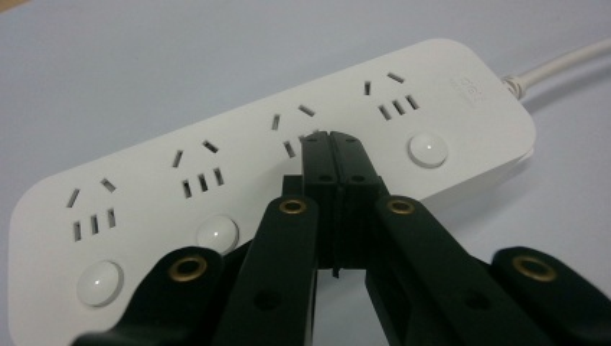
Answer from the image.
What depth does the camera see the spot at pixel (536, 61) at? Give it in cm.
17.6 cm
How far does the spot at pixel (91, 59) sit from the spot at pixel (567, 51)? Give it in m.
0.288 m
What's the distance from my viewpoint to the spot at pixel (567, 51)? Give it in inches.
7.0 in
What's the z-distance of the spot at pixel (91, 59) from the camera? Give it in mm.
199 mm
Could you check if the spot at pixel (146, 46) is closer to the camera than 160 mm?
no
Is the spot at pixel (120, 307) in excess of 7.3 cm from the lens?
yes
